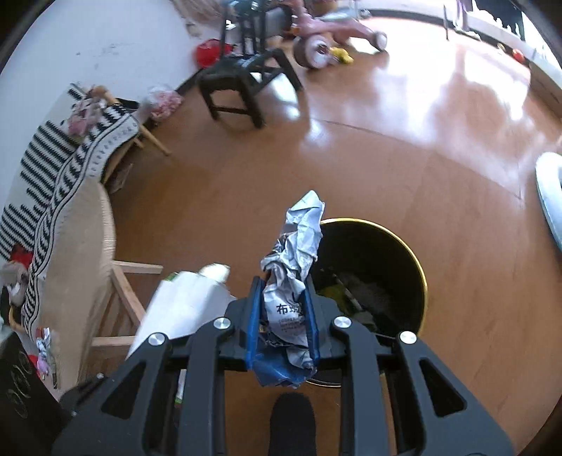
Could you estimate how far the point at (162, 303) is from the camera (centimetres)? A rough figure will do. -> 14 centimetres.
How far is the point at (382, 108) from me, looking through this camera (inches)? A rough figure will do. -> 28 inches.
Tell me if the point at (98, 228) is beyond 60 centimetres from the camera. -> No.
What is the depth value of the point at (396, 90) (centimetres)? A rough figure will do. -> 73 centimetres.
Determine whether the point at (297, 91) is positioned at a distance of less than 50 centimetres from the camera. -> No.
